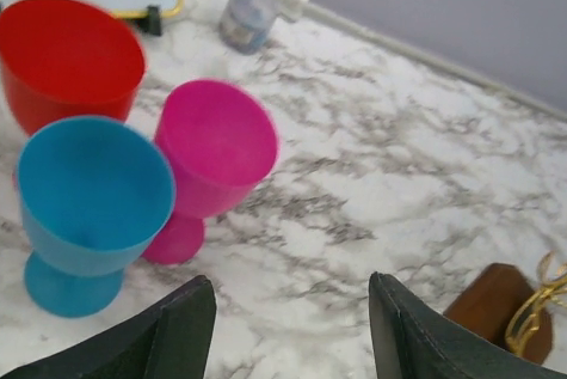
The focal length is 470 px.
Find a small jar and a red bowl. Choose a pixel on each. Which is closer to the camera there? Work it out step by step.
Small jar: at (250, 16), depth ≈ 53.9 cm
Red bowl: at (72, 60), depth ≈ 31.2 cm
Compare the depths: 31.2 < 53.9
Closer: red bowl
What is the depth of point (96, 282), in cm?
38.9
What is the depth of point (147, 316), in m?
0.105
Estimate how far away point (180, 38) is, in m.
0.538
